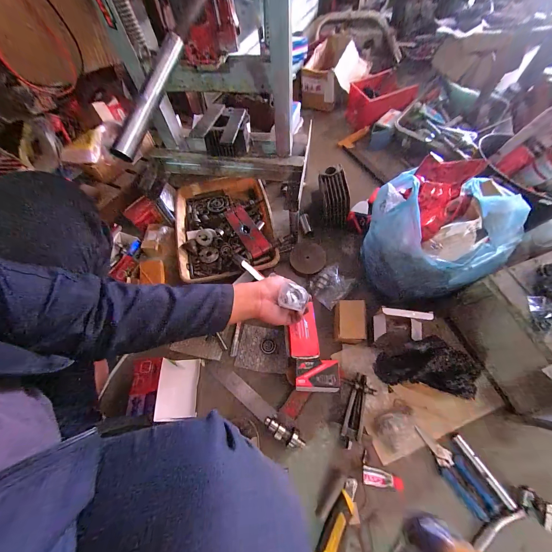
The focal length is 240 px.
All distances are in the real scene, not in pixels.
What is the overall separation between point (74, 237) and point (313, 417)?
76.0 cm

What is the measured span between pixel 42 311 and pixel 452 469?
72.8cm

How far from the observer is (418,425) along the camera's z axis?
51.7 cm

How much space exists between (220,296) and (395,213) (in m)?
0.312

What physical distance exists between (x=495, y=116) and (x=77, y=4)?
1.188 metres

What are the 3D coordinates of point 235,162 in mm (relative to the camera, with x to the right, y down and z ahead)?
(-104, -294, 632)

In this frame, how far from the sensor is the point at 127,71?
1.694ft

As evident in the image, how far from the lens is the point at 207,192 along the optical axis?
829 millimetres

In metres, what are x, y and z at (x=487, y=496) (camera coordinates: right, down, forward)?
(0.395, 0.412, 0.458)

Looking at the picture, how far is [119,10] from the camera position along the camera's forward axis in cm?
41.6

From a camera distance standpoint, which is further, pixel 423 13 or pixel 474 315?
pixel 423 13

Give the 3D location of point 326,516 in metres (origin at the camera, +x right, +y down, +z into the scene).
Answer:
(0.093, 0.445, 0.451)

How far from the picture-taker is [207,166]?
2.169 feet

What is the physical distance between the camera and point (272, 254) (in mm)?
666

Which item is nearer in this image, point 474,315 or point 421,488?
point 421,488

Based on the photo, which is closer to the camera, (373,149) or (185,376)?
(185,376)

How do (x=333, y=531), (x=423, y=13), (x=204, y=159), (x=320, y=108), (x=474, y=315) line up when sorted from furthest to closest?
(x=423, y=13) → (x=320, y=108) → (x=204, y=159) → (x=474, y=315) → (x=333, y=531)

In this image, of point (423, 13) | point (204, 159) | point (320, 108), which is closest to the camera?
point (204, 159)

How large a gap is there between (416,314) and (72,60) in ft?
2.737

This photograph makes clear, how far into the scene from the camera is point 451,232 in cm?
40.8

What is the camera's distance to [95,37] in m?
0.470

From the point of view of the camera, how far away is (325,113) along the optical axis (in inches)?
40.58

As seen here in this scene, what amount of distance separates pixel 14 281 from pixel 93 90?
31.18 inches
